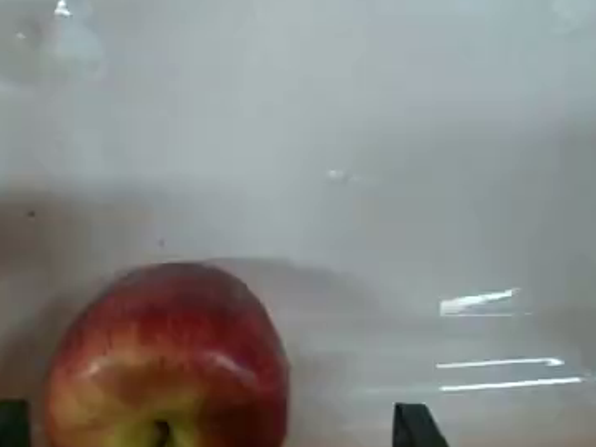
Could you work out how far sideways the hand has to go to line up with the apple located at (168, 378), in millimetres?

Approximately 14mm to the left.

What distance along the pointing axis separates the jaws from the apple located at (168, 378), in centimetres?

Approx. 1.7cm.

